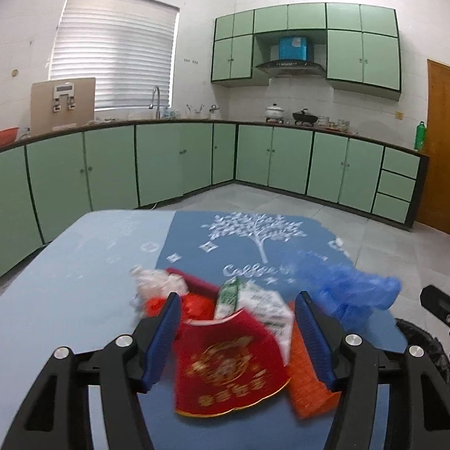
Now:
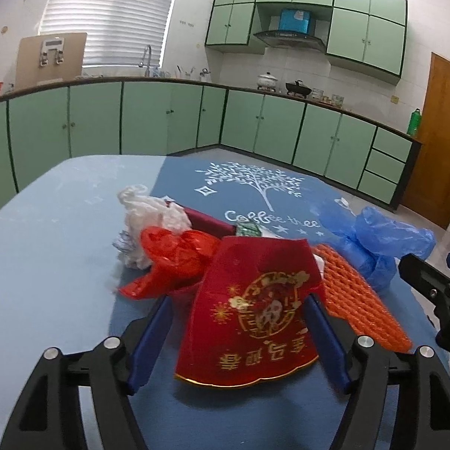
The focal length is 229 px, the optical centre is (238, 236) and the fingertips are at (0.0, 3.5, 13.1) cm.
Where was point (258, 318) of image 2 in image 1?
[216, 372]
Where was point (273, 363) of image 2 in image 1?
[240, 398]
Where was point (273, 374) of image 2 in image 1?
[243, 405]
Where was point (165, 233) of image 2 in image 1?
[164, 301]
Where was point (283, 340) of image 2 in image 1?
[243, 382]
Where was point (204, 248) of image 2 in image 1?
[195, 309]
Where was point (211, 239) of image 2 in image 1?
[201, 301]
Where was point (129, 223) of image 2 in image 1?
[139, 292]
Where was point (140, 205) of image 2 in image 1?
[146, 279]
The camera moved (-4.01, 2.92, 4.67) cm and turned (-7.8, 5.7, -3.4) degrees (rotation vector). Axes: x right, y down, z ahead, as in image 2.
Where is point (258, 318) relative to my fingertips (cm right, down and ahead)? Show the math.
In image 1: (216, 372)
Lens distortion: large, but it mostly cancels out here
With the camera's turn undone = (216, 372) rotated by (7.8, -5.7, 3.4) degrees = (188, 332)
Disparity in x = 188 - 258 = -70 px
Pixels from centre = 188 - 238 = -50 px
Depth = (focal length * move right - pixels from centre * move ahead) / disparity = (229 * (-4.01) - (-50) * 4.67) / (-70) = (-918.29 - (-233.5)) / (-70) = -684.79 / (-70) = 9.8 cm
Right of the camera ≈ 0.9 cm
Down from the camera ≈ 3.7 cm
Offset = (right, down, depth) - fingertips = (0.9, 3.7, 9.8) - (0.0, 3.5, 13.1) = (0.9, 0.2, -3.3) cm
Between the fingers? maybe
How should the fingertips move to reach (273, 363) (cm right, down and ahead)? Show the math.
In image 1: (240, 398)
Lens distortion: too large to triangulate
Depth ≈ 11.1 cm
Right of the camera ≈ 2.0 cm
Down from the camera ≈ 7.0 cm
Offset = (right, down, depth) - fingertips = (2.0, 7.0, 11.1) - (0.0, 3.5, 13.1) = (2.0, 3.5, -2.0) cm
Between the fingers? no
